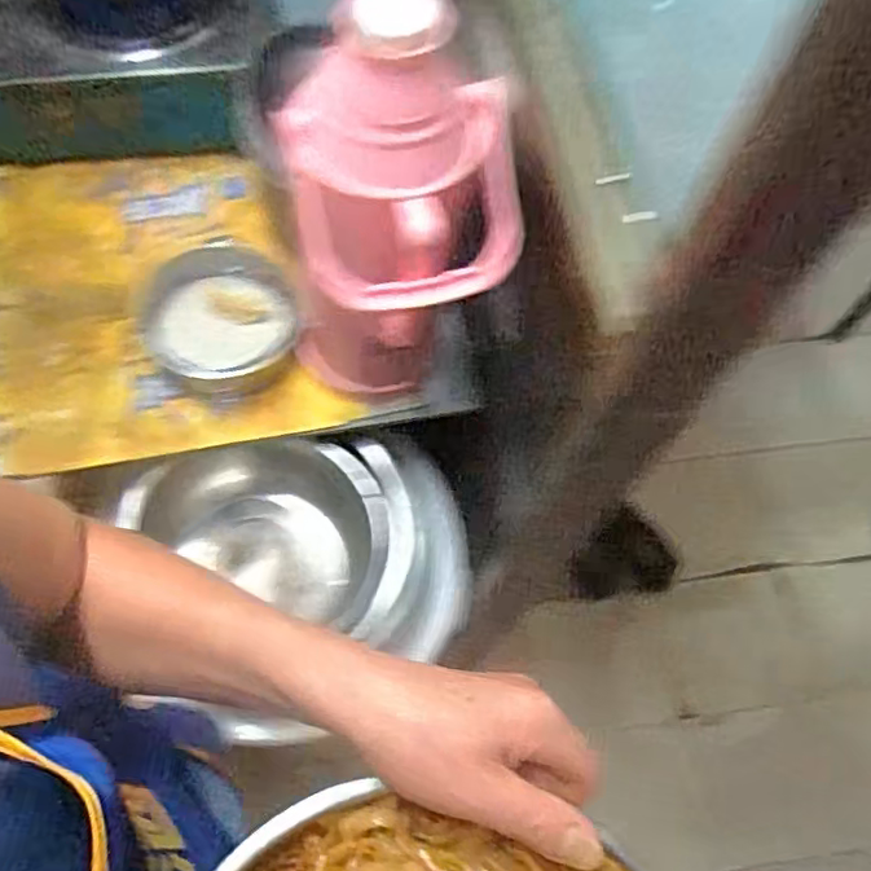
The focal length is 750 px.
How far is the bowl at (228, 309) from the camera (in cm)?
81.6
